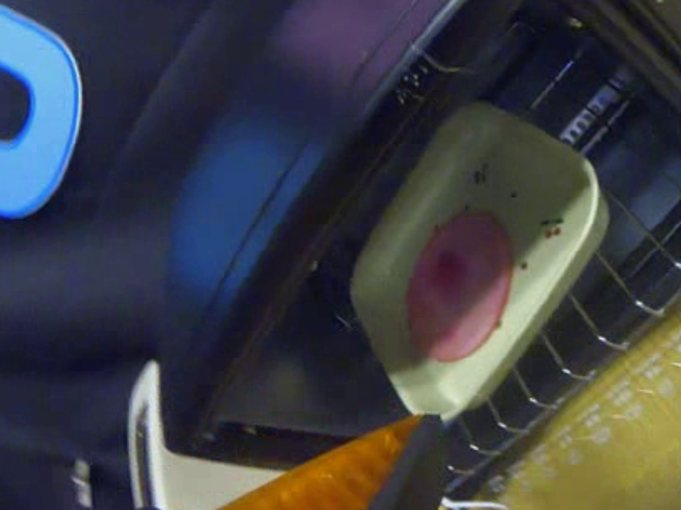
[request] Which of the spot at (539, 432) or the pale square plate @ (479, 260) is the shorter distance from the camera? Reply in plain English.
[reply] That would be the pale square plate @ (479, 260).
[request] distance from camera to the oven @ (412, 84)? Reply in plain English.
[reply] Roughly 133 mm from the viewpoint.
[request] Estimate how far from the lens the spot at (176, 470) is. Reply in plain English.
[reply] Maybe 449 mm.
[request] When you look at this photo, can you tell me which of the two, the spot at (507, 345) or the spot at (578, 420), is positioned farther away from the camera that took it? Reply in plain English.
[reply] The more distant is the spot at (578, 420).
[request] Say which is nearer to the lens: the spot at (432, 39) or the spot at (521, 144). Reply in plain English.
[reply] The spot at (432, 39) is in front.
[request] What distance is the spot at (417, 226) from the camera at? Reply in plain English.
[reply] 274 mm, roughly.
